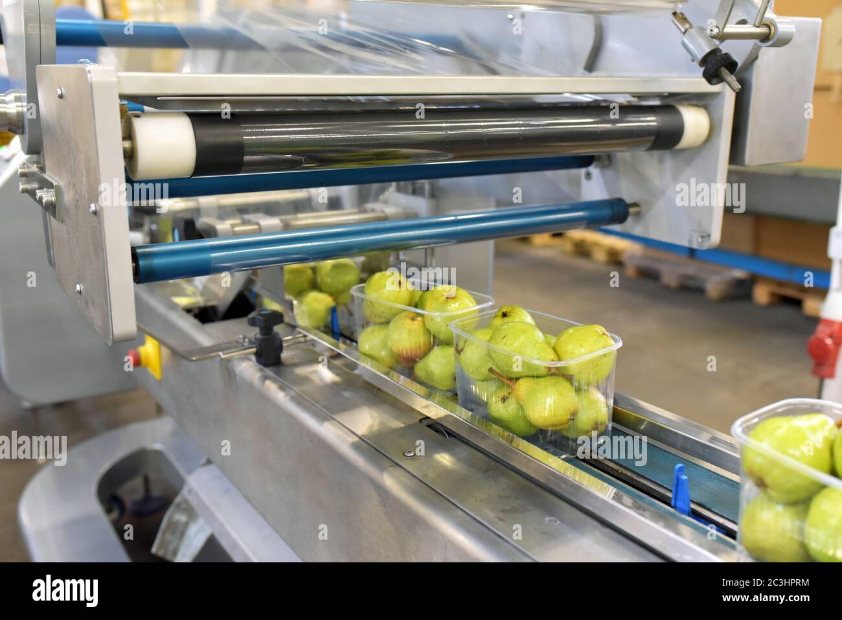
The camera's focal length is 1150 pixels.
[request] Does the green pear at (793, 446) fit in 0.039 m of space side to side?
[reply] no
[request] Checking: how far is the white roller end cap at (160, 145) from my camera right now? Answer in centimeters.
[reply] 99.6
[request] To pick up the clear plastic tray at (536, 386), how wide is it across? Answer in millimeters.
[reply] 157
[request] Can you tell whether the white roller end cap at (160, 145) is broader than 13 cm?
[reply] no
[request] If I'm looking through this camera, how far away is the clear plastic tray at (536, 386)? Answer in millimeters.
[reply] 1092
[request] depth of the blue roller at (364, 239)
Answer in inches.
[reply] 49.1
